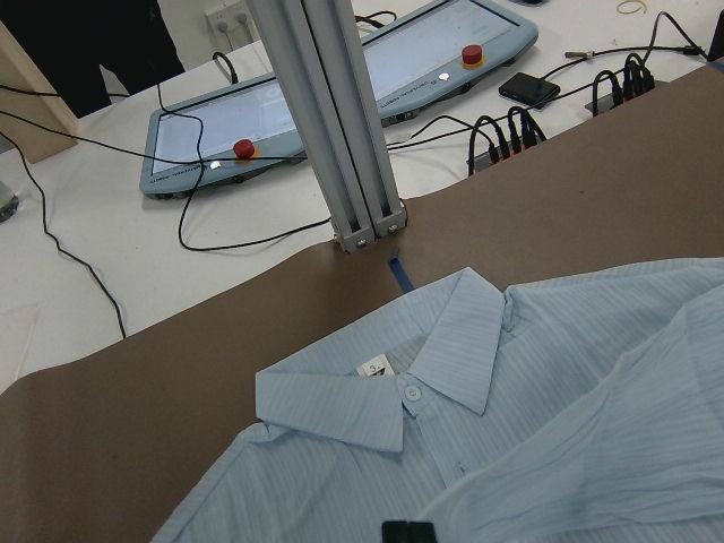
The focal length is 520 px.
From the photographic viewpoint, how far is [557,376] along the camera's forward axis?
0.381m

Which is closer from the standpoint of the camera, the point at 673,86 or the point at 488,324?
the point at 488,324

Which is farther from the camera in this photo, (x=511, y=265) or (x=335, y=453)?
(x=511, y=265)

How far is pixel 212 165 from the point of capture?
0.762m

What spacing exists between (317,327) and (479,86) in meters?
0.509

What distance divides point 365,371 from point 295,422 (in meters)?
0.067

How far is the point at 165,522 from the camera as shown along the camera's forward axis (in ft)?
1.249

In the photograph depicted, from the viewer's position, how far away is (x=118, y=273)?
28.24 inches

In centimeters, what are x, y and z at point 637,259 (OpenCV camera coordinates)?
(22.3, -0.8, 42.5)

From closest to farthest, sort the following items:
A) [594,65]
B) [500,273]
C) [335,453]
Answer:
[335,453]
[500,273]
[594,65]

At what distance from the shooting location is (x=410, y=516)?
13.55 inches

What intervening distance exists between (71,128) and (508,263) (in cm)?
86.5

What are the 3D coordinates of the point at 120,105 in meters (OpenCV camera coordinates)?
(-0.469, -0.317, 1.009)

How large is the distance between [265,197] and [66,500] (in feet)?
1.475

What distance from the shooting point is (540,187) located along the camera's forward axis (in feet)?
1.629

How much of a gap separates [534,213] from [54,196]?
77.8 cm

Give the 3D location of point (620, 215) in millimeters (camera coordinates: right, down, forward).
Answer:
(224, -47, 455)

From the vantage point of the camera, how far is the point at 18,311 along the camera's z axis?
715 millimetres

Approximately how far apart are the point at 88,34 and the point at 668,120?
1234 millimetres

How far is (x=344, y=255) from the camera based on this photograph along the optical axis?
0.495 meters

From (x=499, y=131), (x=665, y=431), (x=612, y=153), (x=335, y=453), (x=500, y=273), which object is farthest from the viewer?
(x=499, y=131)

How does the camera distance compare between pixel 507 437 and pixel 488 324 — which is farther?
pixel 488 324

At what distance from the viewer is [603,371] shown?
0.376 metres
